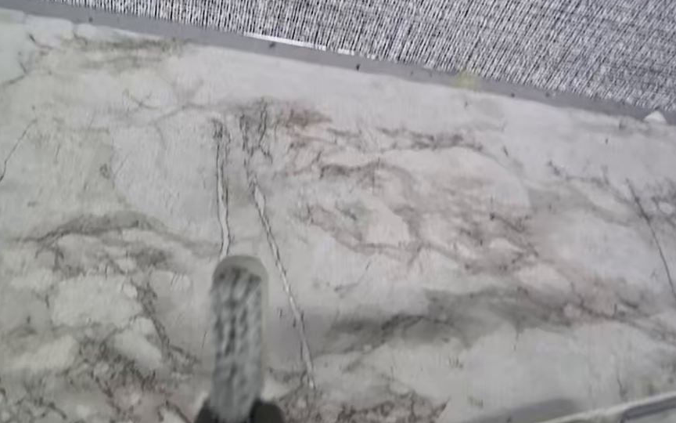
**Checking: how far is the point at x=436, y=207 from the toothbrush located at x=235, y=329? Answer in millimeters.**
385 millimeters

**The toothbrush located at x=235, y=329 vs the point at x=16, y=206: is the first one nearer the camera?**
yes

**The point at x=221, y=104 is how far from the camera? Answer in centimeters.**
44.0 centimeters

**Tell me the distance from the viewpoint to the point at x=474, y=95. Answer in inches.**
20.9 inches

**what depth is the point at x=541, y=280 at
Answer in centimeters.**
45.5 centimeters

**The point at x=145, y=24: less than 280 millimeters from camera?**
no

